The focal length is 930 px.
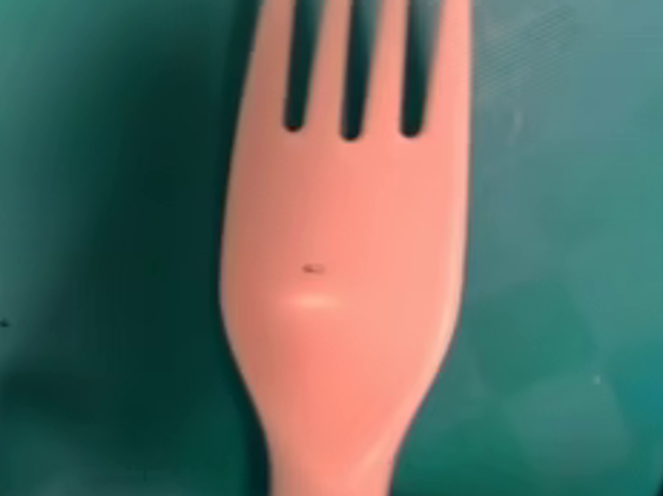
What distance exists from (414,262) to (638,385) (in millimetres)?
31

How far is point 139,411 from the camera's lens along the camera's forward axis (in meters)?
0.107

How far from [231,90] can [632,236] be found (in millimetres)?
47

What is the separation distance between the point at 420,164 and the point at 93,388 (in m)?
0.045

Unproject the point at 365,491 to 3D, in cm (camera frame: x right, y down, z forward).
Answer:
(0.3, 2.7, 10.6)

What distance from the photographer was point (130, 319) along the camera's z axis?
0.106 metres

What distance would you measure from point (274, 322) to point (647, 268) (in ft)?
0.139

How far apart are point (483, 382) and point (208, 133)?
0.042 m

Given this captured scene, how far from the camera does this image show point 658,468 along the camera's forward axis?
0.115 metres

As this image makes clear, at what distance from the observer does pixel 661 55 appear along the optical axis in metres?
0.108

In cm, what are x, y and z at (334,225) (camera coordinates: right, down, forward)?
(0.0, -0.2, 10.1)

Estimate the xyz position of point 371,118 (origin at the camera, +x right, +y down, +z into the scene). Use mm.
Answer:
(4, -14, 102)

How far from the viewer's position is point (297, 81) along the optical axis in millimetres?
104

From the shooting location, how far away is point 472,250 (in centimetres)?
10.9

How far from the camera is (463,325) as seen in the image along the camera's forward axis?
110 mm

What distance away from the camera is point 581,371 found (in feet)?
0.368

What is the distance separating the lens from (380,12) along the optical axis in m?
0.103
